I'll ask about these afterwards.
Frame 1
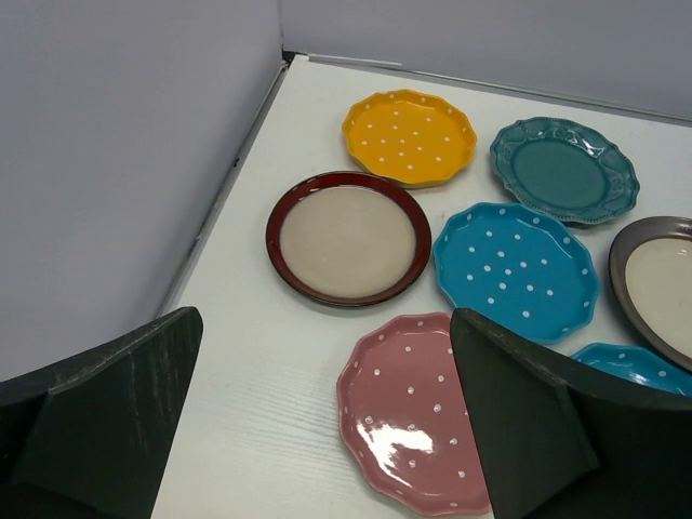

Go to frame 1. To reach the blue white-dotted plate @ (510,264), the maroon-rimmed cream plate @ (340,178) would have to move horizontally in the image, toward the right.
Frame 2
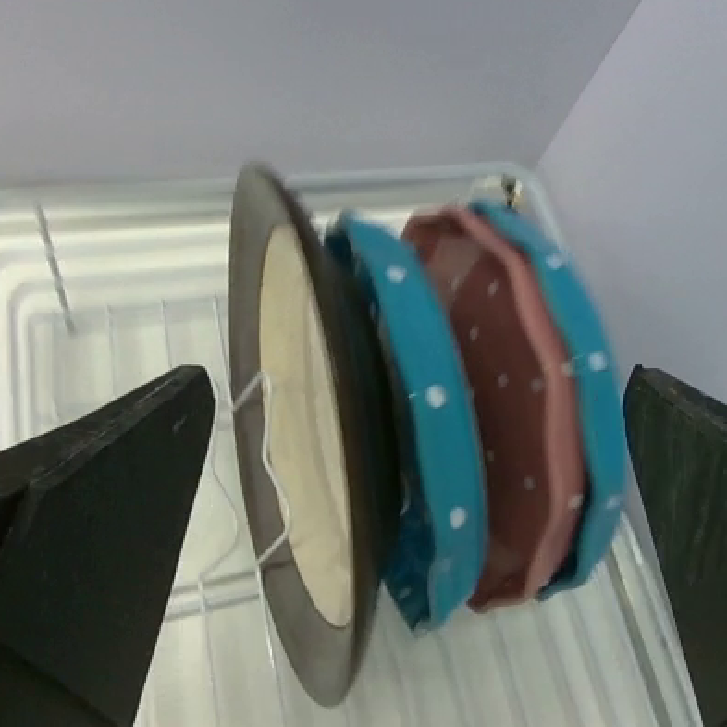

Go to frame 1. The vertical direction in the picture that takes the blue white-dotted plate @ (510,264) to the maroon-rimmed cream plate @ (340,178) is up.
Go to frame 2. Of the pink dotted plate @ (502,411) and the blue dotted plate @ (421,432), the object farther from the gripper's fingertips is the pink dotted plate.
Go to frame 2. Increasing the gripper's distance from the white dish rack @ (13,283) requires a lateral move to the right.
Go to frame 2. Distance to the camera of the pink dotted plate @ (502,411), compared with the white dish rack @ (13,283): closer.
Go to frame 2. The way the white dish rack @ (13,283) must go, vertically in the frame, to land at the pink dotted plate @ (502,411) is down.
